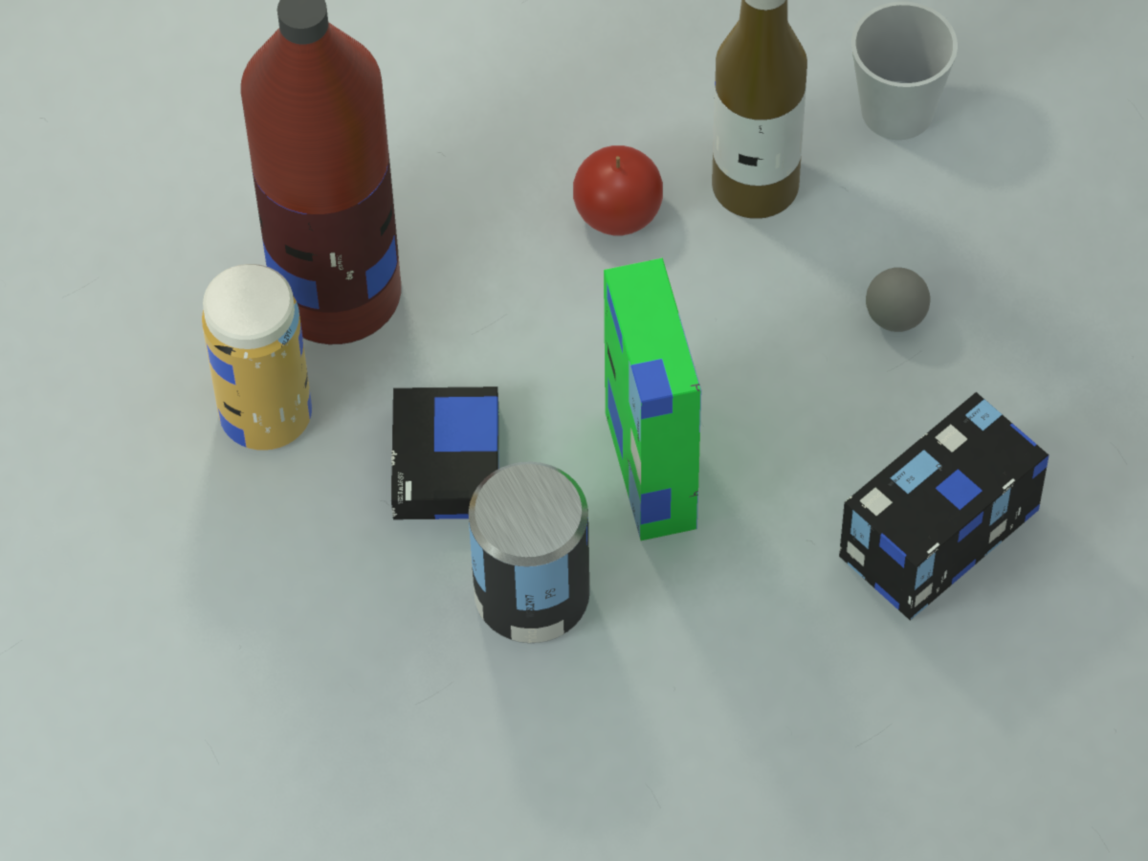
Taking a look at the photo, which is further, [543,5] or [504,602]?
[543,5]

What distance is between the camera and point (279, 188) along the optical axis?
239.6 centimetres

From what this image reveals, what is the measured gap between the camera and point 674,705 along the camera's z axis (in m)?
2.402

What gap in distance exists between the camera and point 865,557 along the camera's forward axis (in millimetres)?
2422

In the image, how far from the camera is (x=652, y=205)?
100.50 inches

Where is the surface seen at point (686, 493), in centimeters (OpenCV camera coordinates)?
(7.1, 4.0, 242.2)

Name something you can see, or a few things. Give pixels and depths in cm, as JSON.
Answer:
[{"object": "bottle", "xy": [323, 173], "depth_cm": 237.2}, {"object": "box", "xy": [651, 398], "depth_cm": 231.5}]

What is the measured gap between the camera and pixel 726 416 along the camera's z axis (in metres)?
2.510

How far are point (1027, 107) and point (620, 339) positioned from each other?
0.435 metres

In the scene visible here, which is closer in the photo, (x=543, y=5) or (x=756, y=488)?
(x=756, y=488)

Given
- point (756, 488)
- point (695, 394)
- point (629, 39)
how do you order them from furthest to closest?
1. point (629, 39)
2. point (756, 488)
3. point (695, 394)

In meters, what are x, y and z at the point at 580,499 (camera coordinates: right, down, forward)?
(0.004, 0.043, 2.352)

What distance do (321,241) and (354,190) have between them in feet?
0.172

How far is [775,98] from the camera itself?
247.2 centimetres

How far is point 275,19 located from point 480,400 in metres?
0.364

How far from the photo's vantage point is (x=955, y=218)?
8.491 ft

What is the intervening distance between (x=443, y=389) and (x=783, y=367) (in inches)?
8.95

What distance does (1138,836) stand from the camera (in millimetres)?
2352
